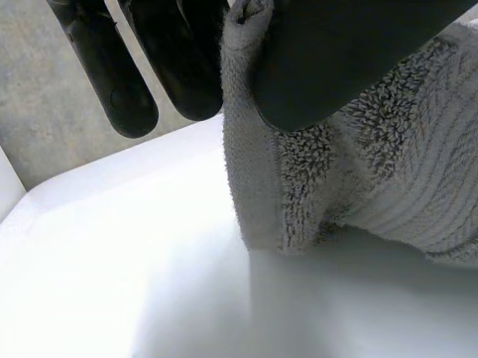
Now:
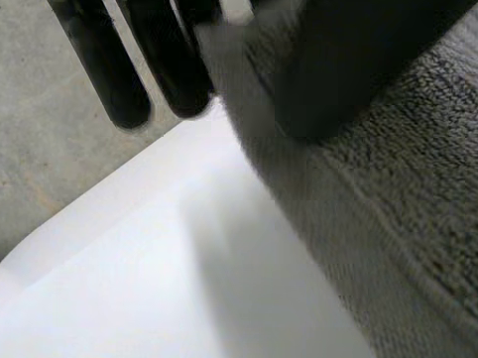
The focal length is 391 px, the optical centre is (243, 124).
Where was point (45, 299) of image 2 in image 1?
[71, 217]
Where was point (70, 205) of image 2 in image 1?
[90, 164]
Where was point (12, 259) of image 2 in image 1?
[40, 190]
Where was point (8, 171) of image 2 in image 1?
[53, 126]
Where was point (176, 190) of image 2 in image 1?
[173, 171]
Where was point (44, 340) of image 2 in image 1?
[72, 236]
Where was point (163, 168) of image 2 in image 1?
[167, 155]
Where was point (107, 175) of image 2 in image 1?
[123, 149]
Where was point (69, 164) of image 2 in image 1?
[98, 134]
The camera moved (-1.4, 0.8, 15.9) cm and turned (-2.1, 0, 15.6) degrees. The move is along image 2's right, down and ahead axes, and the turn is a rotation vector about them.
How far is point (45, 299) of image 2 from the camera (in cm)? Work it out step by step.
Match in image 1: (71, 217)
Lens distortion: small
Corrected for the turn = (71, 217) rotated by (2.1, 0, -15.6) degrees = (102, 244)
Disparity in x = 102 - 45 = 57 px
Pixels from centre = 102 - 243 = -141 px
Depth = (focal length * move right - pixels from centre * move ahead) / disparity = (391 * (-1.4) - (-141) * 15.9) / 57 = (-547.4 - (-2241.9)) / 57 = 1694.5 / 57 = 29.7 cm
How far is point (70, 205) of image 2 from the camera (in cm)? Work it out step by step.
Match in image 1: (90, 164)
Lens distortion: small
Corrected for the turn = (90, 164) rotated by (2.1, 0, -15.6) degrees = (105, 189)
Disparity in x = 105 - 70 = 35 px
Pixels from centre = 105 - 243 = -138 px
Depth = (focal length * move right - pixels from centre * move ahead) / disparity = (391 * (-1.4) - (-138) * 15.9) / 35 = (-547.4 - (-2194.2)) / 35 = 1646.8 / 35 = 47.1 cm
